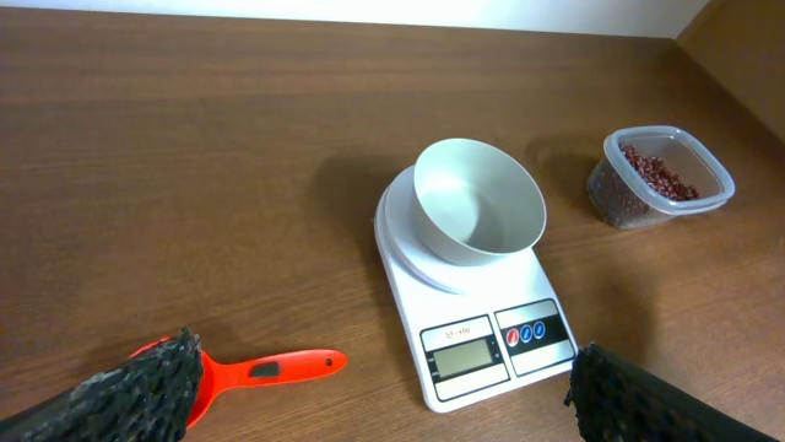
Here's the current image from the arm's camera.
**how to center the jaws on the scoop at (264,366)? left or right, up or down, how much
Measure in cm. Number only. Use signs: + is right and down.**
-8.9, +14.0

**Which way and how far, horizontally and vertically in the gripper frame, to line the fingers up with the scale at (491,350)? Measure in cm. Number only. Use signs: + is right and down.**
+8.2, +17.0

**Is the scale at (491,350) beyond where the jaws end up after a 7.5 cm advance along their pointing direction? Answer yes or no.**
Yes

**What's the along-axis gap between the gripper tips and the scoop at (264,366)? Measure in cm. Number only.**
13.3

